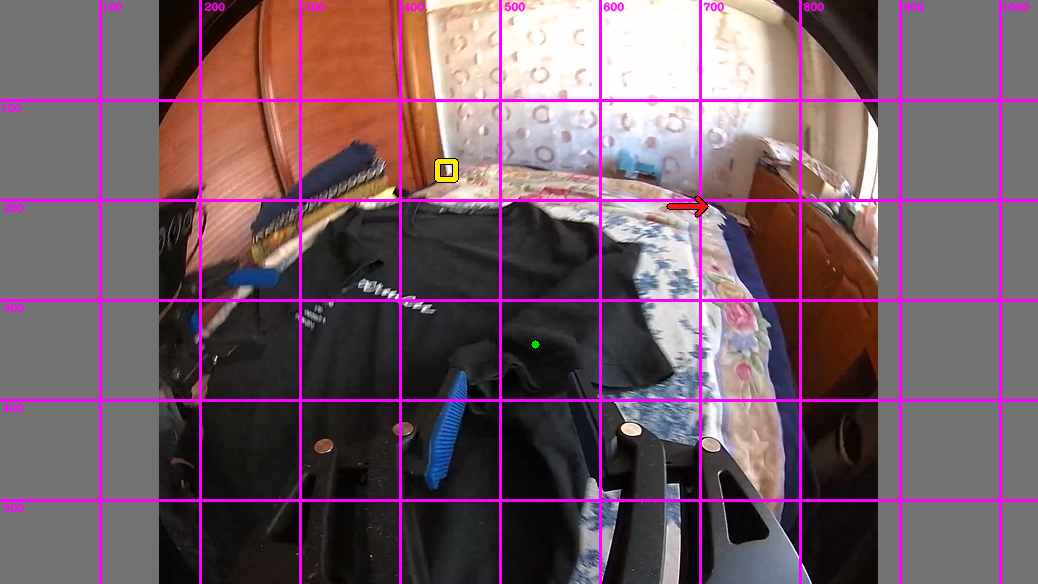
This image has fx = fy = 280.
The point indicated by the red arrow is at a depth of 1060 mm.
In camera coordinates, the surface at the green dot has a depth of 197 mm.
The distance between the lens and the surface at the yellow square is 2231 mm.
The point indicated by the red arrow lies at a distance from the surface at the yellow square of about 2063 mm.
